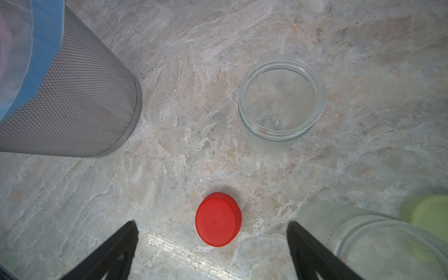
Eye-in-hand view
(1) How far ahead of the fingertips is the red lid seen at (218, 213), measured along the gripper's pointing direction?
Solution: 103 mm more.
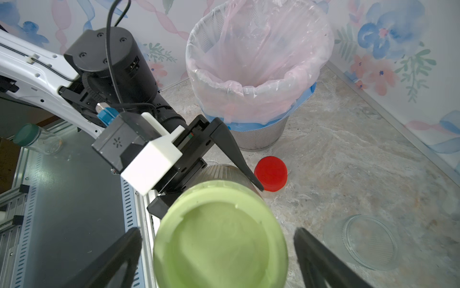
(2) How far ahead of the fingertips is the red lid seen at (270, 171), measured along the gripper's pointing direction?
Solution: 228 mm more.
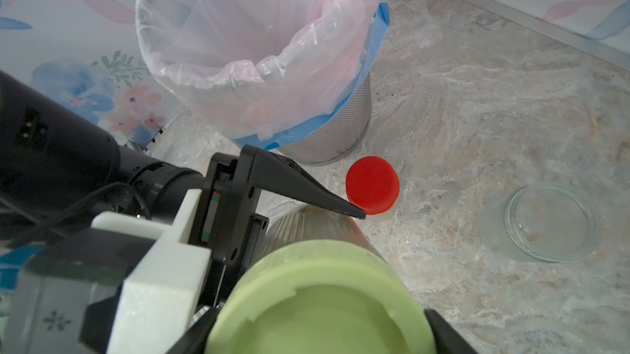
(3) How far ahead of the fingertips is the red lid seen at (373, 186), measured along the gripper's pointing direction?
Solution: 214 mm more.
